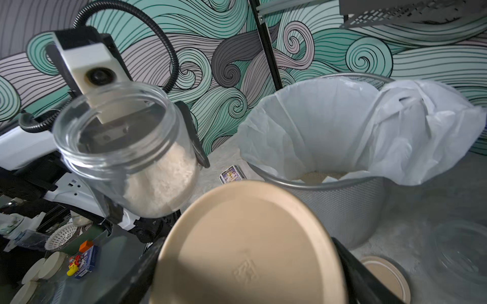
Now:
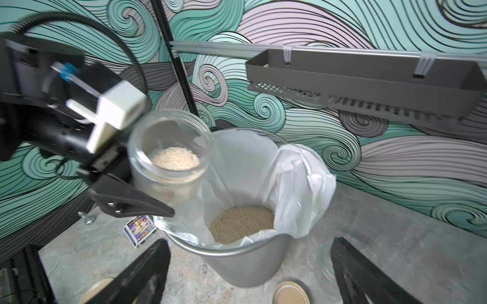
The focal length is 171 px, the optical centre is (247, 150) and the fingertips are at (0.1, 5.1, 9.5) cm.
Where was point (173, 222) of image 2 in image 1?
[255, 159]
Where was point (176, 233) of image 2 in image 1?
[257, 165]
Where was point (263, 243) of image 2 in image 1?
[351, 183]
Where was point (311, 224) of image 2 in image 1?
[428, 173]
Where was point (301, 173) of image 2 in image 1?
[415, 114]
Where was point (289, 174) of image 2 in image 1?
[395, 119]
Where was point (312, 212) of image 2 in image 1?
[431, 159]
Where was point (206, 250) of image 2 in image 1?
[285, 181]
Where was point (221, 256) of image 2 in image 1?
[299, 188]
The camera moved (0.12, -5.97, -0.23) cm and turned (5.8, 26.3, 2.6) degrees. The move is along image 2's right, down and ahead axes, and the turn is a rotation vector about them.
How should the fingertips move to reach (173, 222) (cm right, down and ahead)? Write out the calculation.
In image 1: (255, 159)
Lens distortion: small, but non-square pixels can throw off triangulation
Depth ≈ 26.3 cm
Right of the camera ≈ -11.4 cm
Down from the camera ≈ 10.4 cm
Offset = (right, down, depth) − fingertips = (-11.4, 10.4, 26.3) − (0.1, 5.1, 9.5) = (-11.5, 5.3, 16.8) cm
Is that point where the fingertips would close? no
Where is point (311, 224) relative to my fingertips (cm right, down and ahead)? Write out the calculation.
In image 1: (428, 173)
Lens distortion: small, but non-square pixels can throw off triangulation
Depth ≈ 24.1 cm
Right of the camera ≈ 8.9 cm
Down from the camera ≈ 9.7 cm
Offset = (right, down, depth) − fingertips = (8.9, 9.7, 24.1) − (0.1, 5.1, 9.5) = (8.8, 4.6, 14.6) cm
Is that point where the fingertips would close? no
